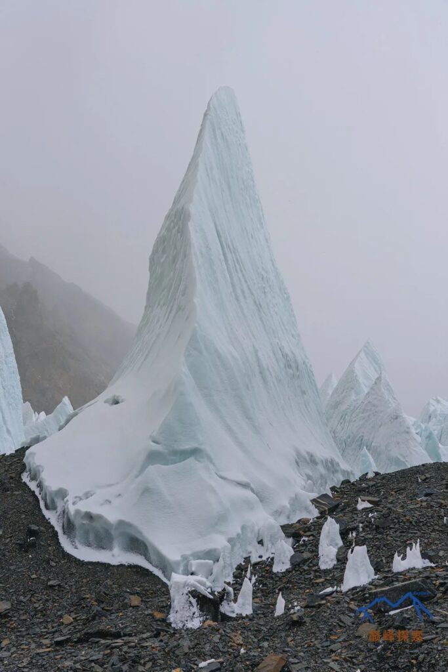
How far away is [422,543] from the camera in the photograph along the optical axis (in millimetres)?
7387

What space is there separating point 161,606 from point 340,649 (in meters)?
2.53

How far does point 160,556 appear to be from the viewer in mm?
7625

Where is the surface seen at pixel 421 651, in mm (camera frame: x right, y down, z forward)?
(1655, 2647, 4512)

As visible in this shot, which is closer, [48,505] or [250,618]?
[250,618]

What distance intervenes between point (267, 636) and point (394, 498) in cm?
500

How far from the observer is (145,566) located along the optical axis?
25.7 ft

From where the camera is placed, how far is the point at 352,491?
11359 mm

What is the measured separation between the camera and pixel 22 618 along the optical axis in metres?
6.80

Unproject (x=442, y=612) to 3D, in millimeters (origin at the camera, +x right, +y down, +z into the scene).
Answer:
(2069, 2618, 5098)

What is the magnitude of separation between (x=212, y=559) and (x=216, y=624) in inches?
65.2

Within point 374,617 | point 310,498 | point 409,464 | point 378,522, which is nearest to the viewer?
point 374,617

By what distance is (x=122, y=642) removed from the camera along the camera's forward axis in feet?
18.4

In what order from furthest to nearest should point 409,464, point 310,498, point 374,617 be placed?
point 409,464 > point 310,498 > point 374,617

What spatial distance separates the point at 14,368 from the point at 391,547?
2251 centimetres

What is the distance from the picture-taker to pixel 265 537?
8.54 m

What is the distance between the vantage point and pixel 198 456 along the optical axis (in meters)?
9.38

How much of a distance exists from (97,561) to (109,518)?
0.63 metres

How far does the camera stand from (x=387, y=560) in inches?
277

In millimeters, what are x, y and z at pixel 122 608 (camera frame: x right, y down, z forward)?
(-1287, 3449, 6812)

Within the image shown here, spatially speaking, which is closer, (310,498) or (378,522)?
(378,522)

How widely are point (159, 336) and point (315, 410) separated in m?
5.66

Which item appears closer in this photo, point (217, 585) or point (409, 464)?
point (217, 585)
